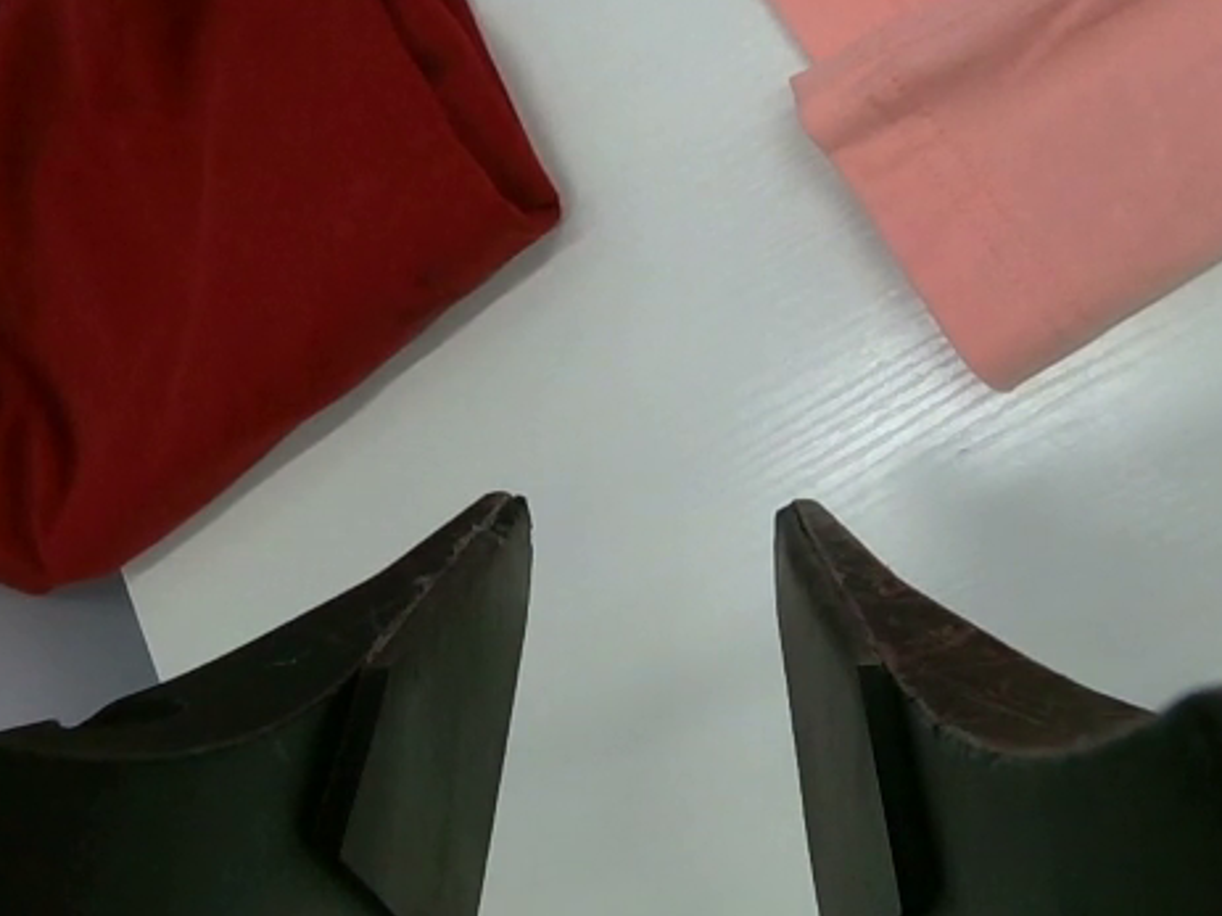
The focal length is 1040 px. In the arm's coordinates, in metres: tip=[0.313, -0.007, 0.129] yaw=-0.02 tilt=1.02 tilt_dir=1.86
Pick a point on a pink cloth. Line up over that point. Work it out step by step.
Pink cloth: at (1117, 3)
Where the gripper would land: (866, 491)
Error right in the picture ≈ 0.061 m
Error up in the picture ≈ 0.104 m
Picture right, in the arm's axes = (cos(yaw), sin(yaw)) = (cos(-0.02), sin(-0.02)) = (1.000, -0.020)
Picture up, in the arm's axes = (-sin(yaw), cos(yaw)) = (0.020, 1.000)
Move = error right × picture right + error up × picture up = 0.061 × (1.000, -0.020) + 0.104 × (0.020, 1.000) = (0.063, 0.103) m
Goal = tip + move = (0.313, -0.007) + (0.063, 0.103) = (0.376, 0.096) m
Distance to move = √(0.063² + 0.103²) = 0.121 m
Lined up before the move (within 0.02 m)? 0.121 ≥ 0.02, so no
